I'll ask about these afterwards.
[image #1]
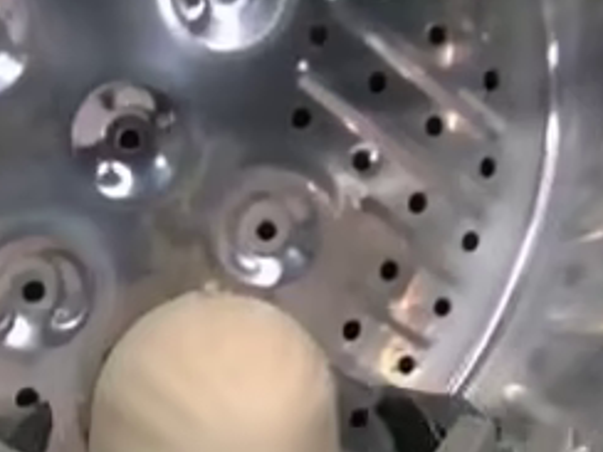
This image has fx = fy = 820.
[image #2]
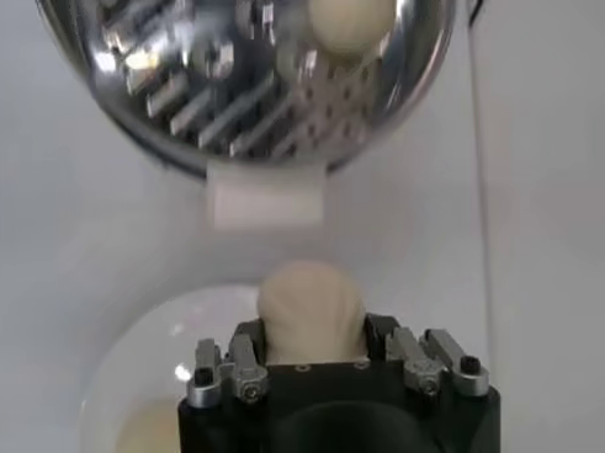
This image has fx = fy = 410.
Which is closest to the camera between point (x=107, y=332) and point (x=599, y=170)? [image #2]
point (x=107, y=332)
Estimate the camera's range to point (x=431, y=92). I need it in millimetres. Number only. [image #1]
261
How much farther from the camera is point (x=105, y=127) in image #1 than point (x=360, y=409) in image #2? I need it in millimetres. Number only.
88
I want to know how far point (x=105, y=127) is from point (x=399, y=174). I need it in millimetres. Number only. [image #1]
94
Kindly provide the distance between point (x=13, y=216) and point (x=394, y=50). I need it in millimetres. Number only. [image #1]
124
